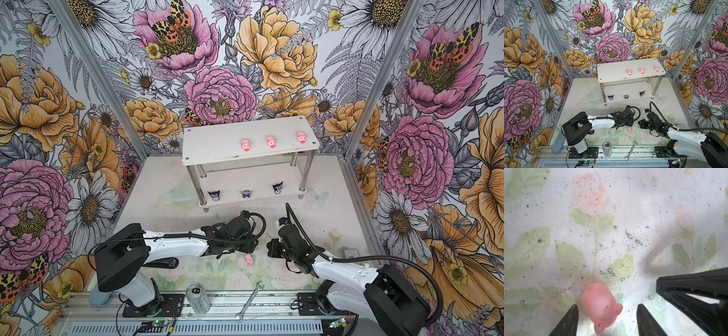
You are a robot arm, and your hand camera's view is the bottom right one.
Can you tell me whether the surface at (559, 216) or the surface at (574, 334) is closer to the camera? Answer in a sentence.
The surface at (559, 216) and the surface at (574, 334) differ in depth, and the closer of them is the surface at (574, 334).
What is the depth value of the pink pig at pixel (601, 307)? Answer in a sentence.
The camera depth at the pink pig at pixel (601, 307) is 101 mm.
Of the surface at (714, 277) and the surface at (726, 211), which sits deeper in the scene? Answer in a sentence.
Of the surface at (714, 277) and the surface at (726, 211), the one farther from the camera is the surface at (726, 211).
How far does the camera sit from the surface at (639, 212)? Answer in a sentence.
The range from the camera to the surface at (639, 212) is 157 mm.
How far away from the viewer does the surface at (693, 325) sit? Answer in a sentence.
The z-distance from the camera to the surface at (693, 325) is 194 mm.
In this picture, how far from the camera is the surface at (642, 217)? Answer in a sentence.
The camera is separated from the surface at (642, 217) by 158 mm.
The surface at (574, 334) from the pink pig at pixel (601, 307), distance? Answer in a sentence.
The pink pig at pixel (601, 307) lies at a distance from the surface at (574, 334) of about 28 mm.
